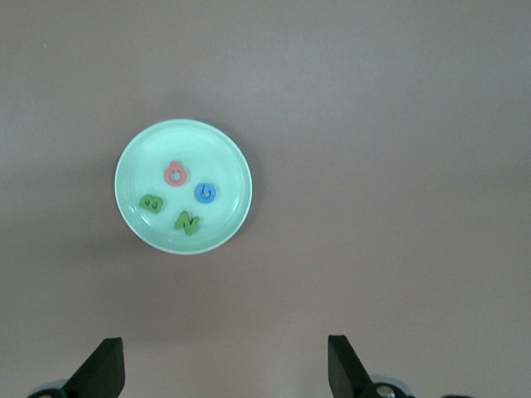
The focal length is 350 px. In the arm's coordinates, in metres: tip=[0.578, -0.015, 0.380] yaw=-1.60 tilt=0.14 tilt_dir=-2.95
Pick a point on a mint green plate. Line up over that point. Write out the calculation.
Mint green plate: at (223, 160)
Where the gripper would land: (231, 193)
Error right in the image ~ -0.010 m
Error up in the image ~ 0.051 m
Image right, in the arm's axes = (cos(yaw), sin(yaw)) = (cos(-1.60), sin(-1.60)) = (-0.029, -1.000)
Image up, in the arm's axes = (-sin(yaw), cos(yaw)) = (1.000, -0.029)
Move = error right * image right + error up * image up = -0.010 * (-0.029, -1.000) + 0.051 * (1.000, -0.029) = (0.051, 0.009) m
Target = tip + move = (0.578, -0.015) + (0.051, 0.009) = (0.629, -0.006) m
Length of the move = sqrt(0.051**2 + 0.009**2) = 0.052 m
Already lined up (within 0.02 m)? 0.052 >= 0.02, so no
